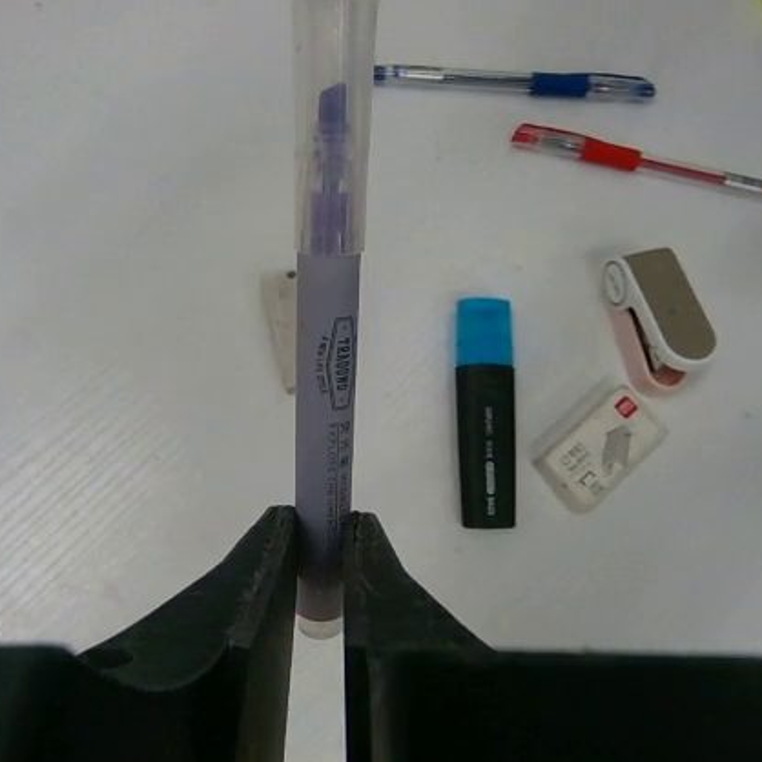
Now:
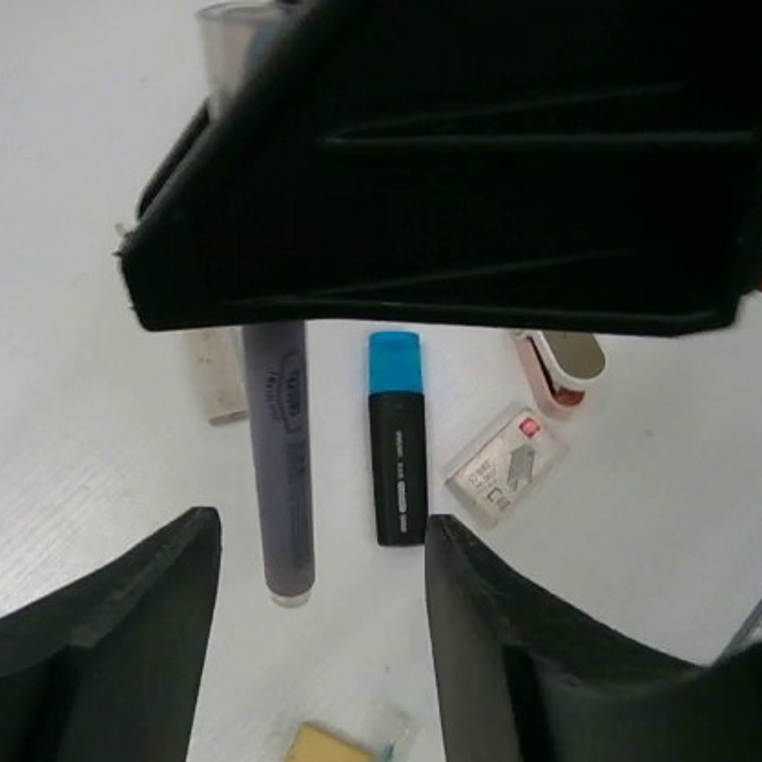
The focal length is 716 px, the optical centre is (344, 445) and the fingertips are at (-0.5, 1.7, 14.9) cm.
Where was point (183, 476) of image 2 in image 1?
[257, 450]
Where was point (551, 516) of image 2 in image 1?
[642, 502]
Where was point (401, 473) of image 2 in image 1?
[490, 452]
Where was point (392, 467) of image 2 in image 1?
[480, 445]
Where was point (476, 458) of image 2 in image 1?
[568, 438]
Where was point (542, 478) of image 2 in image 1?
[638, 463]
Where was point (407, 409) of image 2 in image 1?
[497, 383]
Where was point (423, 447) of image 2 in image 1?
[512, 425]
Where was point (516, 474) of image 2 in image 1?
[611, 458]
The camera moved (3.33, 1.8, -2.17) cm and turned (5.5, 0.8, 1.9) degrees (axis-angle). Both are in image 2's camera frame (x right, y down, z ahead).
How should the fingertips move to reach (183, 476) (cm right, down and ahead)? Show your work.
Same point in image 1: (257, 450)
Lens distortion: small
With the camera's turn undone = (257, 450) rotated by (-5.5, -0.8, -1.9) degrees = (248, 522)
Shift in x = 248 − 183 = 65 px
Pixels from centre = 248 − 344 = -96 px
Depth = (focal length × move right − pixels from centre × move ahead) ÷ shift = (716 × 3.33 − (-96) × (-2.17)) ÷ 65 = (2384.28 − 208.32) ÷ 65 = 2175.96 ÷ 65 = 33.5 cm
Right of the camera = (x − centre x) × depth ÷ focal length = (183 − 344) × 33.5 ÷ 716 = -7.5 cm
Down from the camera = (y − centre y) × depth ÷ focal length = (476 − 445) × 33.5 ÷ 716 = 1.5 cm
Offset = (right, down, depth) − fingertips = (-7.5, 1.5, 33.5) − (-0.5, 1.7, 14.9) = (-7.0, -0.2, 18.6) cm
Between the fingers? no
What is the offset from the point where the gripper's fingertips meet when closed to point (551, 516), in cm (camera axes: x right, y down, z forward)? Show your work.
Same point in image 1: (642, 502)
Lens distortion: small
With the camera's turn undone = (642, 502) rotated by (-5.5, -0.8, -1.9) degrees = (637, 561)
Shift in x = 637 − 551 = 86 px
Pixels from centre = 637 − 344 = 293 px
Depth = (focal length × move right − pixels from centre × move ahead) ÷ shift = (716 × 3.33 − 293 × (-2.17)) ÷ 86 = (2384.28 − (-635.81)) ÷ 86 = 3020.09 ÷ 86 = 35.1 cm
Right of the camera = (x − centre x) × depth ÷ focal length = (551 − 344) × 35.1 ÷ 716 = 10.1 cm
Down from the camera = (y − centre y) × depth ÷ focal length = (516 − 445) × 35.1 ÷ 716 = 3.5 cm
Offset = (right, down, depth) − fingertips = (10.1, 3.5, 35.1) − (-0.5, 1.7, 14.9) = (10.6, 1.8, 20.2) cm
Between the fingers? no
